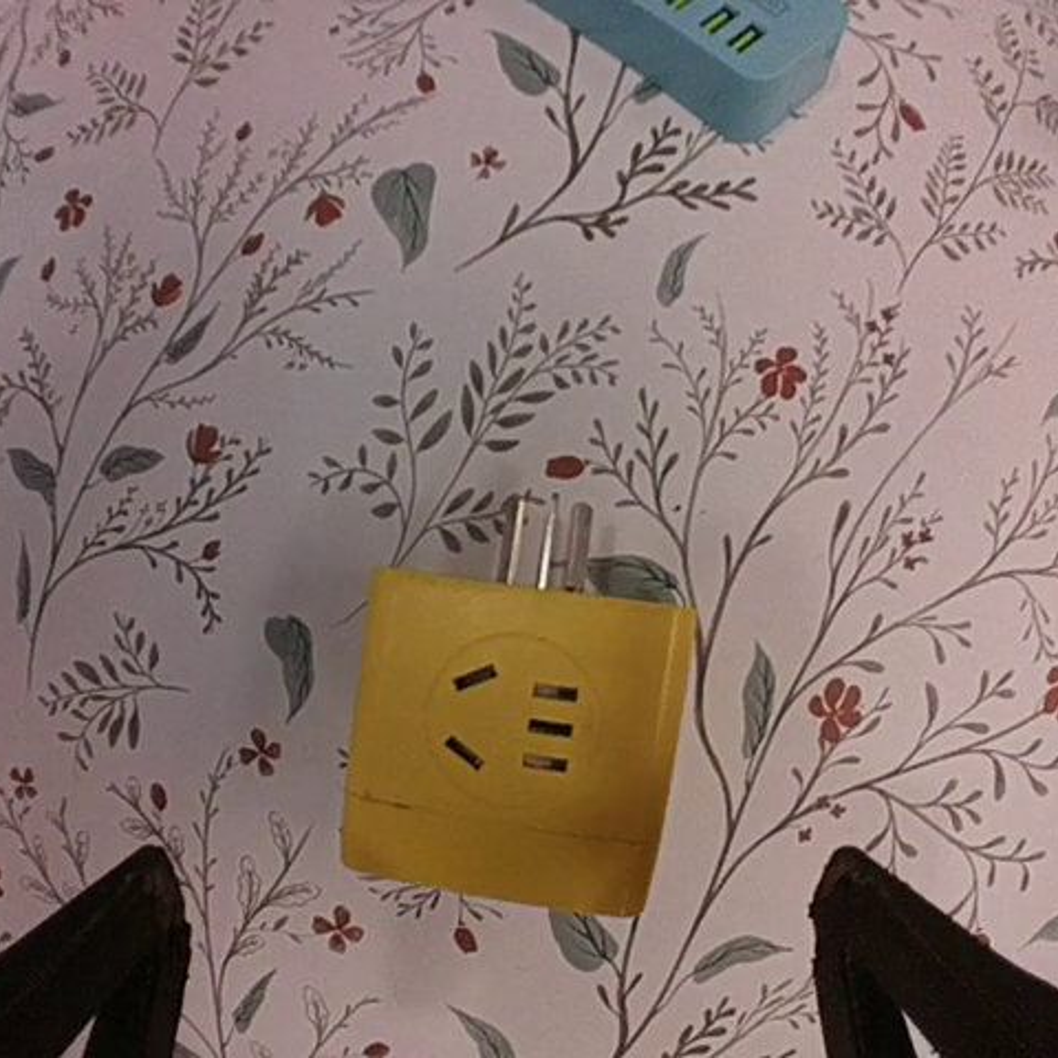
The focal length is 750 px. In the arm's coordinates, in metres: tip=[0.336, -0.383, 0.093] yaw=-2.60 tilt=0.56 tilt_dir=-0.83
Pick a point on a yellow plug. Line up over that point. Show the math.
Yellow plug: pixel (519, 710)
Where the gripper would land: (521, 837)
Error right in the image ≈ 0.000 m
Error up in the image ≈ 0.023 m
Image right, in the arm's axes = (cos(yaw), sin(yaw)) = (cos(-2.60), sin(-2.60)) = (-0.857, -0.516)
Image up, in the arm's axes = (-sin(yaw), cos(yaw)) = (0.516, -0.857)
Move = error right × image right + error up × image up = 0.000 × (-0.857, -0.516) + 0.023 × (0.516, -0.857) = (0.012, -0.020) m
Goal = tip + move = (0.336, -0.383) + (0.012, -0.020) = (0.348, -0.403) m
Length of the move = √(0.012² + (-0.020)²) = 0.023 m
Lined up to begin with (within 0.02 m)? 0.023 ≥ 0.02, so no
